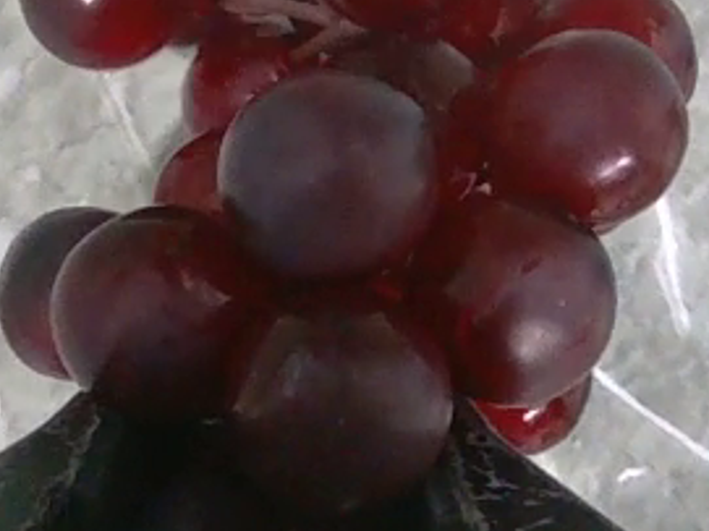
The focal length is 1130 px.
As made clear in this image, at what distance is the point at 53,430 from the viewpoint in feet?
0.36

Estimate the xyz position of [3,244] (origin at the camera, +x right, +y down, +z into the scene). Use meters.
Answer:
(-0.054, -0.003, 0.172)

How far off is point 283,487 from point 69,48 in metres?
0.07

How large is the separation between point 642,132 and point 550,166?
0.41 inches

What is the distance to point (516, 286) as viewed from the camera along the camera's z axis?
4.66 inches

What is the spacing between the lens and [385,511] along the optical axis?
116 millimetres

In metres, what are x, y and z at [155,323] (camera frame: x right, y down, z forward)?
(-0.020, 0.006, 0.114)

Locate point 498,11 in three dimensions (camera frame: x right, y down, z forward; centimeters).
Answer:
(1.8, -3.1, 13.9)

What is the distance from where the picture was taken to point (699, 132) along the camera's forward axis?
0.20 metres

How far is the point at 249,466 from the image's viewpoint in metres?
0.11

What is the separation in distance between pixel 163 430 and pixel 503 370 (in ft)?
0.12

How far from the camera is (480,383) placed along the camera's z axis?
0.12 m

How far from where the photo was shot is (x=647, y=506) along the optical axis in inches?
8.90

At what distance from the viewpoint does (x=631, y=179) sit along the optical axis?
0.12m

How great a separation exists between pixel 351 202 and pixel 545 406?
0.04 m

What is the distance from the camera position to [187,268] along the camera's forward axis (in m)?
0.12

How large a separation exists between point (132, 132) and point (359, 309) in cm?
7.3

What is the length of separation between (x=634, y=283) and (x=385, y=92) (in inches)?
4.20
